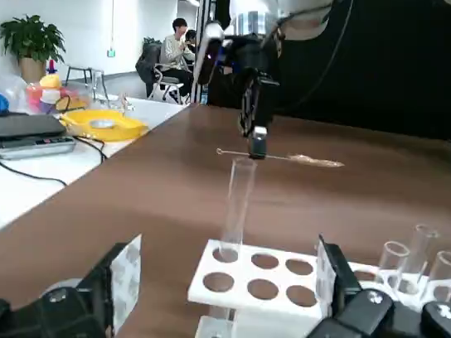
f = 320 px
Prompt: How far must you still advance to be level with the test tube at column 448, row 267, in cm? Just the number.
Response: 4.5

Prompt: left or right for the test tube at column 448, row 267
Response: right

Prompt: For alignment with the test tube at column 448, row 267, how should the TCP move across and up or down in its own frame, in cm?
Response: right 13.6 and down 3.4

